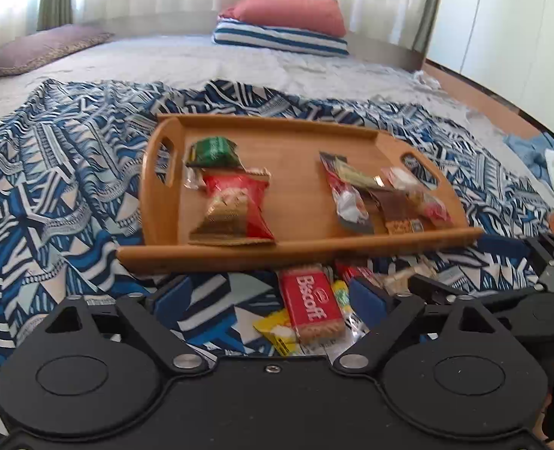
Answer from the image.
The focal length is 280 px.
depth to the green packet near (213, 149): 29 cm.
the cloth near (65, 198)/the red Biscoff packet near (312, 308) farther from lens: The cloth.
farther from camera (the yellow packet near (274, 331) vs the point at (373, 40)): The point at (373, 40).
farther of the wooden tray near (235, 252) and the point at (464, 99): The point at (464, 99).
distance camera to the point at (504, 196): 41 cm.
